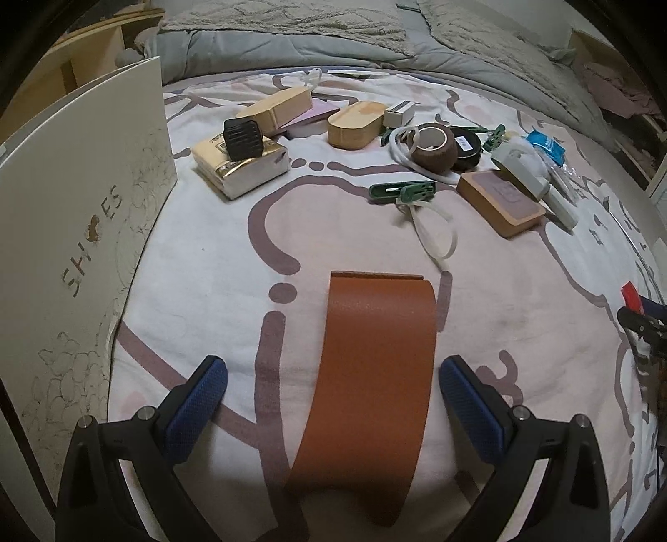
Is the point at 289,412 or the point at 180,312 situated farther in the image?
the point at 180,312

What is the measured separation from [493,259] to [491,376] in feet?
0.255

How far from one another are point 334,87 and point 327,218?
9.99 inches

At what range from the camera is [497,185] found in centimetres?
17.0

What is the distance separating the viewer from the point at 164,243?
0.142m

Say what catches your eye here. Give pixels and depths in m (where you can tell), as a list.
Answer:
- white shoe box (79, 217)
- green clip (402, 193): 0.151 m
- brown tape roll (434, 146): 0.171 m
- tissue pack (242, 167): 0.152 m
- wooden case (354, 124): 0.196 m

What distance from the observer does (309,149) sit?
198 millimetres

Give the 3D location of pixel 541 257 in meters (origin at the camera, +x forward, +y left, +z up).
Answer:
(0.145, -0.159, 0.021)

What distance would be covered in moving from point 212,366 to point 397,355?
0.074 m

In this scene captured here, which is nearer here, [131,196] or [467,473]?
[467,473]

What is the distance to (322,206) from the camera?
0.524 feet

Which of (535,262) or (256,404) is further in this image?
(535,262)

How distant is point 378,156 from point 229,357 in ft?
0.626

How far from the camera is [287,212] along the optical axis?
0.512ft

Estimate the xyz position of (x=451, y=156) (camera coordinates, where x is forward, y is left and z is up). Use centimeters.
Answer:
(17.1, -9.7, 10.4)

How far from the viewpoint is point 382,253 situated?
0.139m

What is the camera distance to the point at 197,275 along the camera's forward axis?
12.9 cm

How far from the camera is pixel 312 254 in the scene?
138 millimetres
